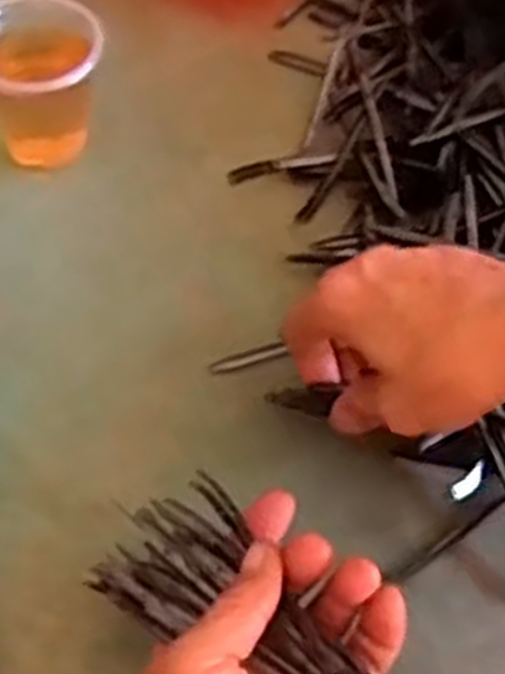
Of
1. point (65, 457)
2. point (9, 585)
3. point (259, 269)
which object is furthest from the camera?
point (259, 269)

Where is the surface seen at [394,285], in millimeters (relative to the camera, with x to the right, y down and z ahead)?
(50, -18, 384)

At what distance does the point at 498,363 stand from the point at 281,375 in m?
0.139

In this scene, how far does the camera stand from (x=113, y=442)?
462 mm

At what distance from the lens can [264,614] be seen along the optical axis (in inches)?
13.70

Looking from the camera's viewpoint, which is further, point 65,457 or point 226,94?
point 226,94

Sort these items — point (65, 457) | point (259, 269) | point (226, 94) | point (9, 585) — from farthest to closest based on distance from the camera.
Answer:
1. point (226, 94)
2. point (259, 269)
3. point (65, 457)
4. point (9, 585)

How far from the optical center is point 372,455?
459 millimetres

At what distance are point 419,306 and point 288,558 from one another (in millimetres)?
98

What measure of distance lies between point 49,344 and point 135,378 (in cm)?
4.3

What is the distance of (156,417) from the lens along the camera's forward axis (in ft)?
1.543

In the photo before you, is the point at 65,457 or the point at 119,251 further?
the point at 119,251

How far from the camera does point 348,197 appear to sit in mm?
535

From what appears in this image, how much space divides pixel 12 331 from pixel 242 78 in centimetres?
20.4

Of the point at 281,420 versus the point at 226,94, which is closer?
the point at 281,420

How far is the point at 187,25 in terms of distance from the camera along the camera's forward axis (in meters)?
0.621

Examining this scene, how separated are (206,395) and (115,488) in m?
0.059

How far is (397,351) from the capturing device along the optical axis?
1.239 ft

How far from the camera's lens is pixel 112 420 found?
468 mm

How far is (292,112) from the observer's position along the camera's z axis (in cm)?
57.9

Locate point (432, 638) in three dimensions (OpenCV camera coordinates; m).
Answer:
(0.069, 0.116, 0.410)

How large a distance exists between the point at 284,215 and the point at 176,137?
0.266 ft

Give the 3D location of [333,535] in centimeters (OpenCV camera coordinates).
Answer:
(3.4, 8.3, 44.3)
